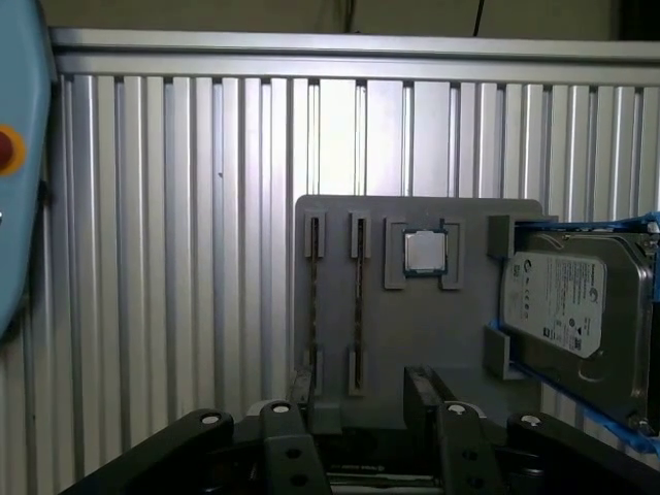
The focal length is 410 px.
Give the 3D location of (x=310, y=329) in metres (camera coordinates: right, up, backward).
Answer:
(-0.016, -0.064, -0.336)

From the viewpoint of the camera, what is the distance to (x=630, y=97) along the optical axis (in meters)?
0.343

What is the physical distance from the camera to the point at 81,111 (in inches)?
12.99

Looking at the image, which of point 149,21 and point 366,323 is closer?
point 366,323

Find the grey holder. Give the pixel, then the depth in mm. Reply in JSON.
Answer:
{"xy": [413, 330], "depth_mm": 339}

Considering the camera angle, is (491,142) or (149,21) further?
(149,21)

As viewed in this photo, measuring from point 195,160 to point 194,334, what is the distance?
0.145 m

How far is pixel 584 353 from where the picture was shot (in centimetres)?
23.5

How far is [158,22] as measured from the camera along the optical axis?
0.368 m

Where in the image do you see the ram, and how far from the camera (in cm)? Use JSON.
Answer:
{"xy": [358, 299], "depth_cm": 33.3}

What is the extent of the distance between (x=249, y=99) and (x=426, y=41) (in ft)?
0.503

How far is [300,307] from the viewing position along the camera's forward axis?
336 mm

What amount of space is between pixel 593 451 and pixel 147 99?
36.1 centimetres

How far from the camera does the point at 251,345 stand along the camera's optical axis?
0.342 m

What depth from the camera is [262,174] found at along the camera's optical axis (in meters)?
0.336

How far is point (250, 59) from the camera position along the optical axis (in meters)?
0.331

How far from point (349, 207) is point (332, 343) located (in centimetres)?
11.3

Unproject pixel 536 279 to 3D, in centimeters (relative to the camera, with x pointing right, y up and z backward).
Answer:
(14.4, -2.0, -28.3)
